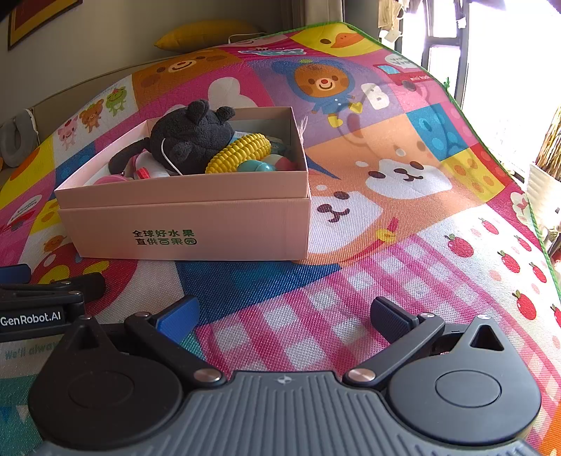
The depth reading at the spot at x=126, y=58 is 870 mm.
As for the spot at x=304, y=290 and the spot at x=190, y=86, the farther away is the spot at x=190, y=86.
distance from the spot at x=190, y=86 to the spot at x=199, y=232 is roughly 308 mm
